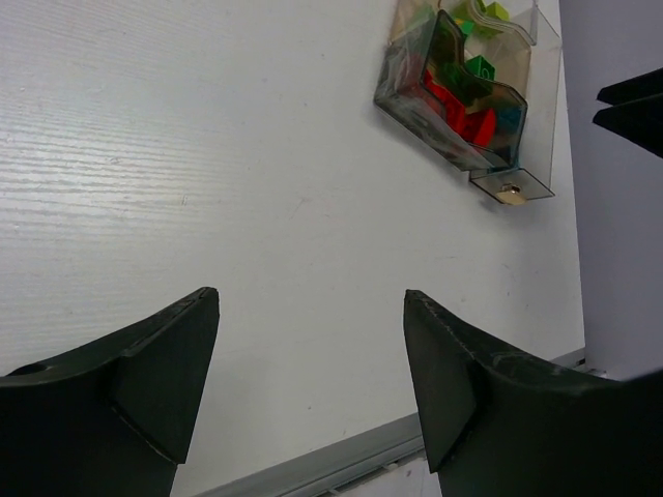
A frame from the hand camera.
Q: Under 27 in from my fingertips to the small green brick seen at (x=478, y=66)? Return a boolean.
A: true
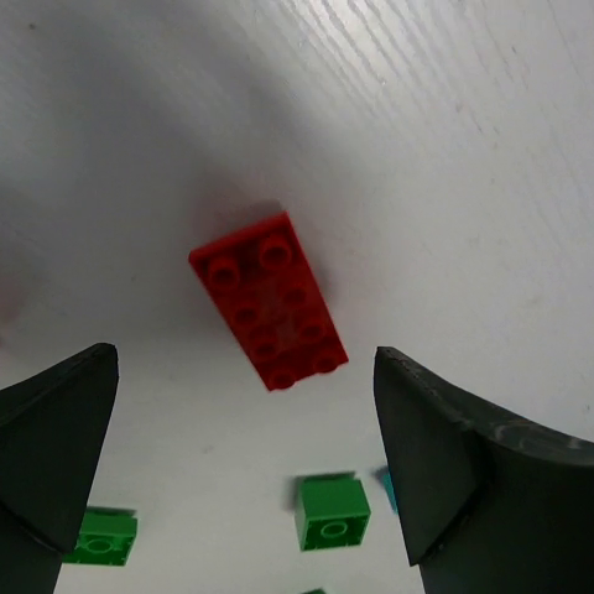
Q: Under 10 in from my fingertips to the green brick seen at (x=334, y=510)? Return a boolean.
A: true
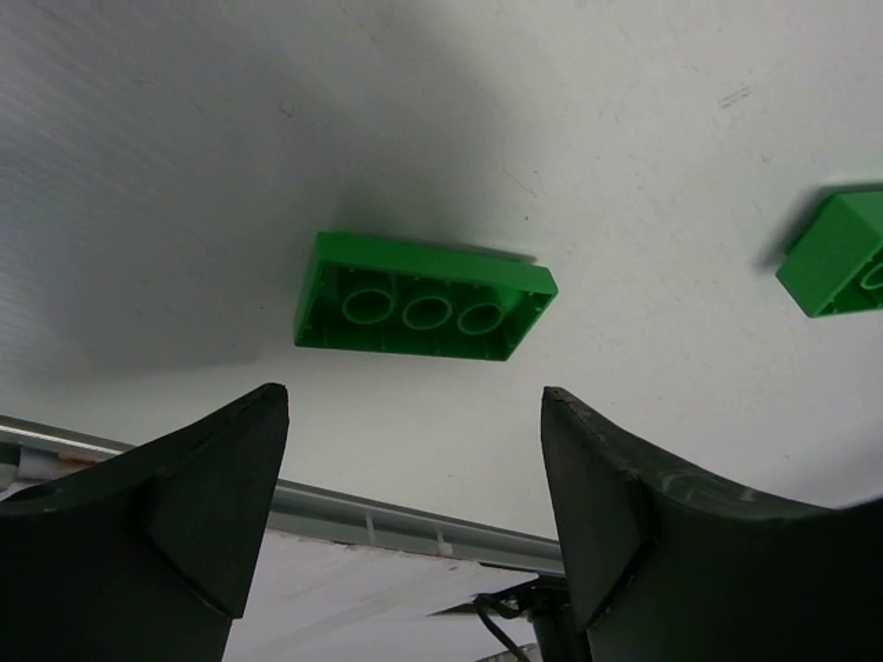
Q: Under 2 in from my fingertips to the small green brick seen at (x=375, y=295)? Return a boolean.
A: true
